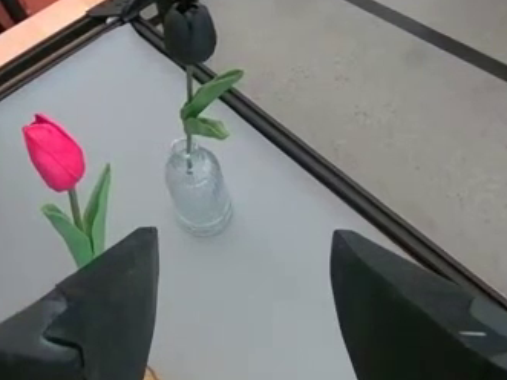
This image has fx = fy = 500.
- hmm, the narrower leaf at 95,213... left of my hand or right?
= left
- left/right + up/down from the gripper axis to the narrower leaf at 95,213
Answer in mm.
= left by 78 / down by 85
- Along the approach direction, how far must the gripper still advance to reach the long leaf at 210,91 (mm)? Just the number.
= 274
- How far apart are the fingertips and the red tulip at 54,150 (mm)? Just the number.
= 194
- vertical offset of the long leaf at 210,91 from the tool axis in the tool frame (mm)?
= down by 26
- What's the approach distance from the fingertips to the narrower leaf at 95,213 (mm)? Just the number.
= 185
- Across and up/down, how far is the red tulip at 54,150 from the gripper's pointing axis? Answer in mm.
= left by 94 / down by 36
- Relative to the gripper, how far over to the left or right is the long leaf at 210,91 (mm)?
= left by 4
